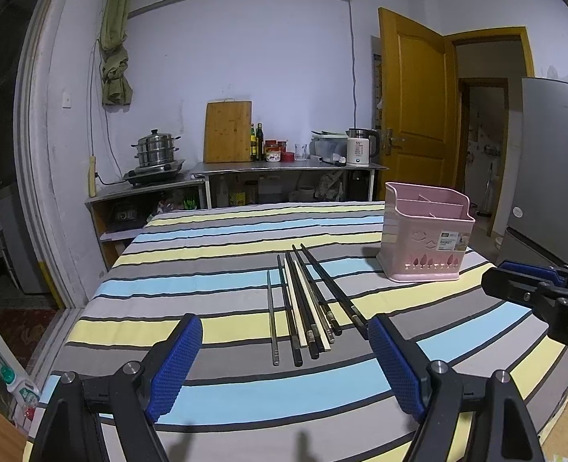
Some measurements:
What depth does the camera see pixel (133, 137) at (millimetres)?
around 1447 mm

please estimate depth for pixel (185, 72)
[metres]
around 1.381 m

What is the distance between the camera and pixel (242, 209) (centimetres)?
around 69.7 cm

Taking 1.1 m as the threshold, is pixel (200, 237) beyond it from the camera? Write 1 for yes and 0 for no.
0

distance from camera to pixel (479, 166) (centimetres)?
around 285.9 cm

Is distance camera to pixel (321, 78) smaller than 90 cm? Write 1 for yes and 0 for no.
0

